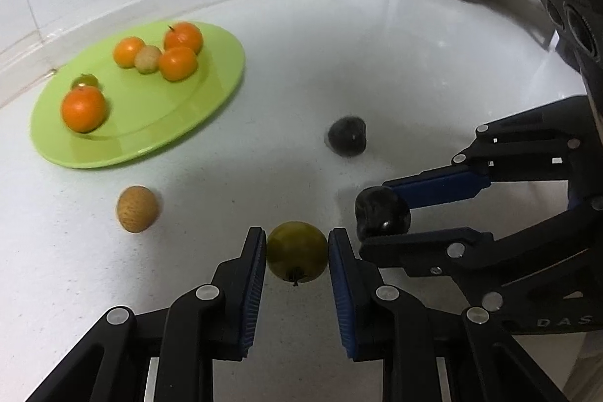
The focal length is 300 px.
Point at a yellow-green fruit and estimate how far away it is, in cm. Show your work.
Position in the image: (296, 244)
Edge pixels: (297, 221), (297, 284)
Apparent span = 284 − 221 = 63 px
Real span ≈ 2.8 cm
Distance = focal length × real span ÷ apparent span = 300 × 2.8 ÷ 63 = 13.3 cm
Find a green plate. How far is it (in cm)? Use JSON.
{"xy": [151, 111], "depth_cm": 22.8}
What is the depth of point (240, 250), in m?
0.163
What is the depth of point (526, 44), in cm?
41.4
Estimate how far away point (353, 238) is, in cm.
17.1
